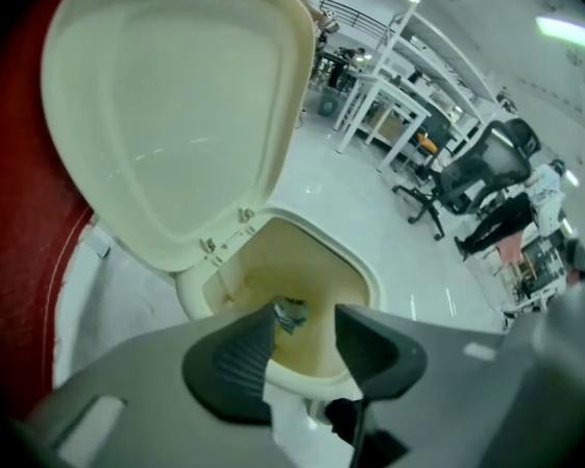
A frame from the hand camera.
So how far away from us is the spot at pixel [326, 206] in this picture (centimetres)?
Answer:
~91.1cm
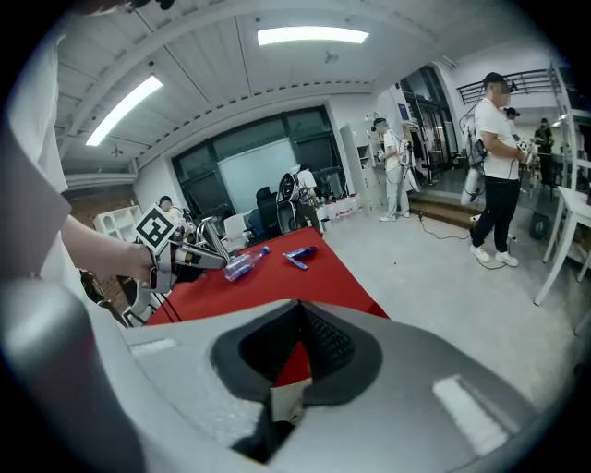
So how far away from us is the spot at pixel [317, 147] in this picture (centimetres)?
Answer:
~275.7cm
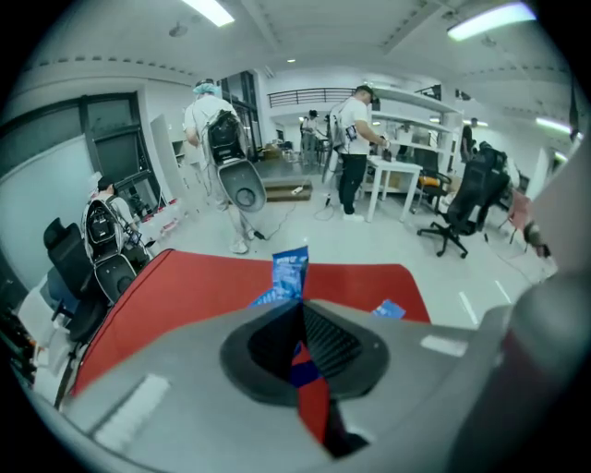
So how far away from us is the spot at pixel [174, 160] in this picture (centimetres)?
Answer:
~153.7cm
